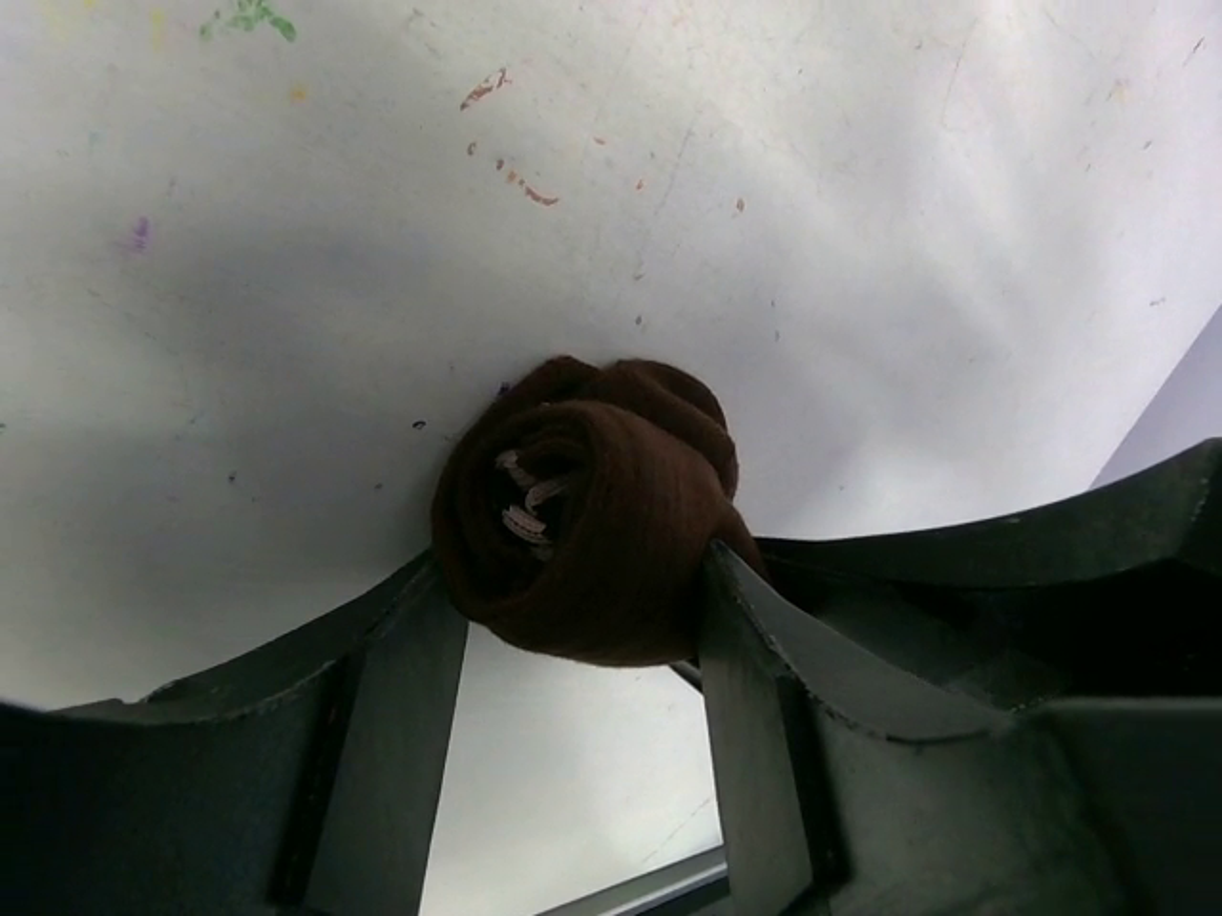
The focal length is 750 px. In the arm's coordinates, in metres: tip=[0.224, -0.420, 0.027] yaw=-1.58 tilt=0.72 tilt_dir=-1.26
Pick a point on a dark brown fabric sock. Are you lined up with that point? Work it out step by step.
Dark brown fabric sock: at (583, 497)
Going straight down, the gripper lands at: (531, 509)
Offset right in the picture ≈ -0.007 m (measured parallel to the ground, though from here the point appears right of the landing spot)
Offset up in the picture ≈ 0.026 m
Picture right, in the arm's axes = (cos(yaw), sin(yaw)) = (cos(-1.58), sin(-1.58)) = (-0.009, -1.000)
Picture up, in the arm's axes = (-sin(yaw), cos(yaw)) = (1.000, -0.009)
Move = offset right × picture right + offset up × picture up = -0.007 × (-0.009, -1.000) + 0.026 × (1.000, -0.009) = (0.026, 0.007) m
Target = tip + move = (0.224, -0.420) + (0.026, 0.007) = (0.250, -0.413) m
Distance to move = √(0.026² + 0.007²) = 0.027 m
Lined up (within 0.02 m)? 0.027 ≥ 0.02, so no
